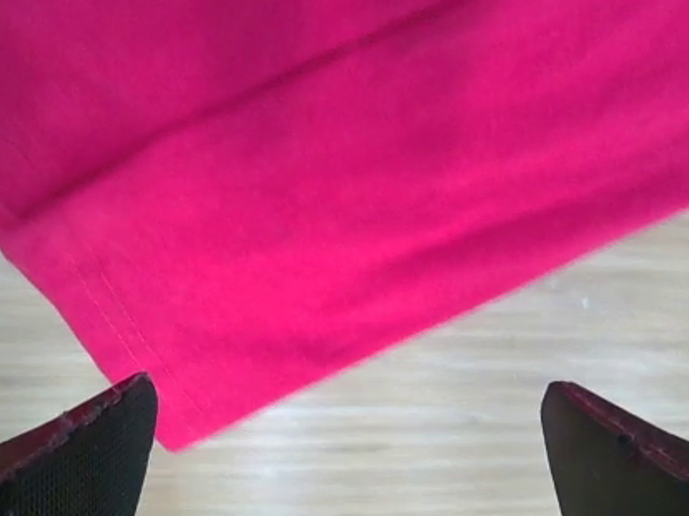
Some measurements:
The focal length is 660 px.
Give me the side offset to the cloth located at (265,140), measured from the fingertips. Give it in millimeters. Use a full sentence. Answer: The side offset from the fingertips to the cloth located at (265,140) works out to 28 millimeters to the left.
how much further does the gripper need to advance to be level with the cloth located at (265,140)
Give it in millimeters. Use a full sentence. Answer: The approach depth from the fingertips to the cloth located at (265,140) is about 86 millimeters.
